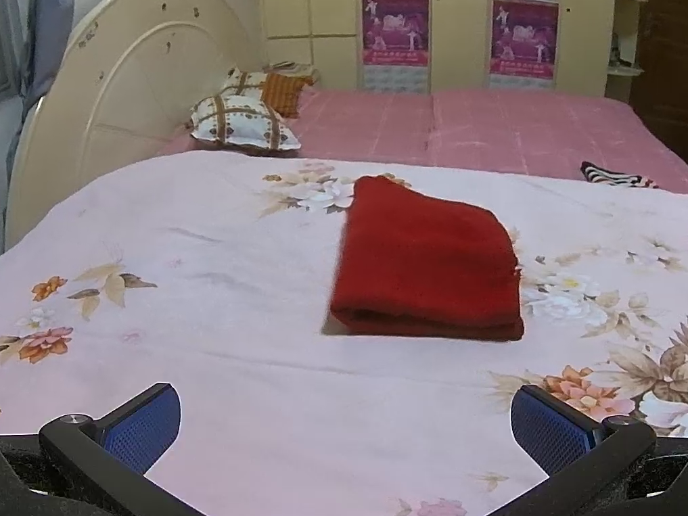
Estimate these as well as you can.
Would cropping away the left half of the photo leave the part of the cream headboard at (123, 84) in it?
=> No
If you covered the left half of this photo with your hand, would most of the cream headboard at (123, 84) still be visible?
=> No
